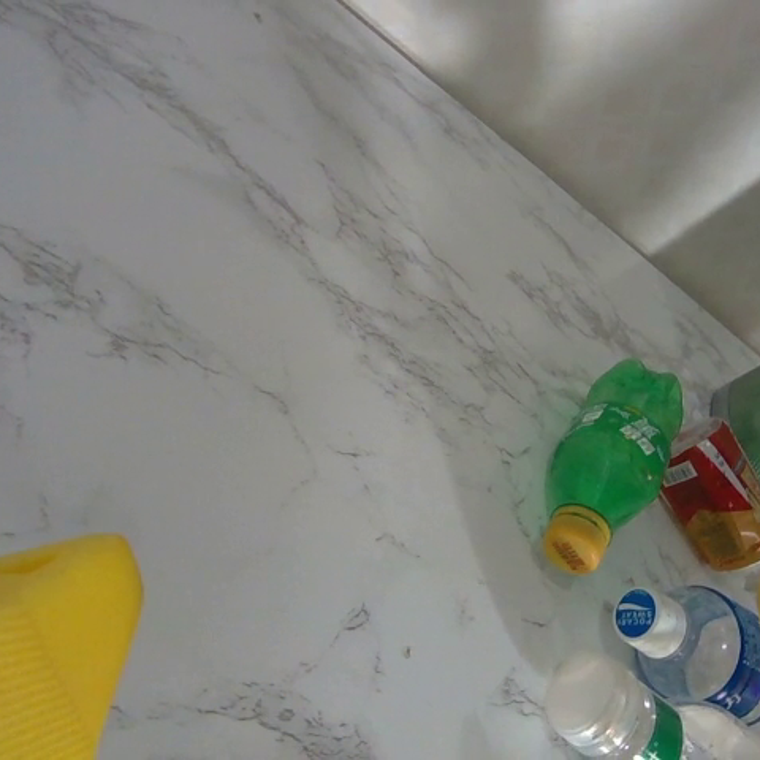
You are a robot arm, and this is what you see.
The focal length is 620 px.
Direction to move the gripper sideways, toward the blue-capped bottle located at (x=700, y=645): right.
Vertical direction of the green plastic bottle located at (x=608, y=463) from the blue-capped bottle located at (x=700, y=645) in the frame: up
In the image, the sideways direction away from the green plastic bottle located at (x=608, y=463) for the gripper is left.
